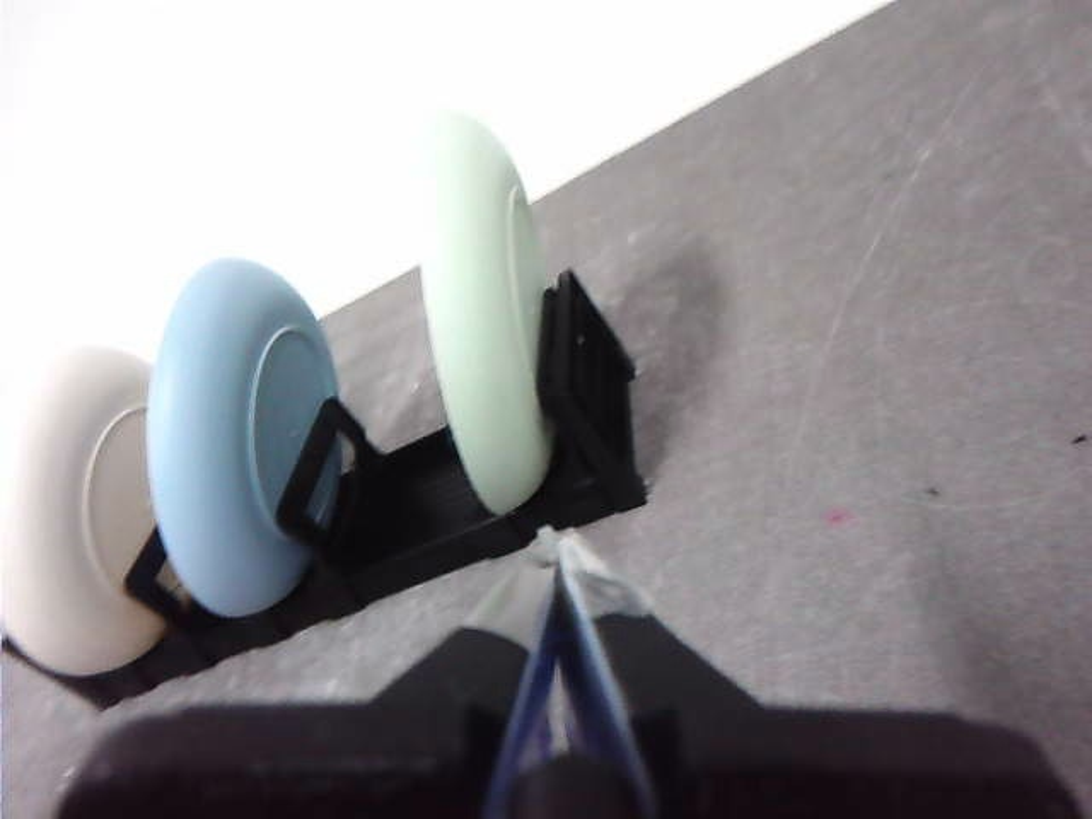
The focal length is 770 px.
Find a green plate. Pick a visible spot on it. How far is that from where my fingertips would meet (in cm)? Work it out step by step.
Where the fingertips would meet: pixel (559, 555), depth ≈ 13.4 cm
Green plate: pixel (490, 307), depth ≈ 30.3 cm
Forward = object depth - fingertip depth = 30.3 - 13.4 = 16.9 cm
Right of the fingertips ≈ -2.7 cm
Down from the fingertips ≈ -6.5 cm
Distance = √(forward² + right² + down²) = √(16.9² + (-2.7)² + (-6.5)²) = 18.3 cm
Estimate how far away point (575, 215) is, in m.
0.687
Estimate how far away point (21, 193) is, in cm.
79.4
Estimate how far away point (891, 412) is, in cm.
33.6
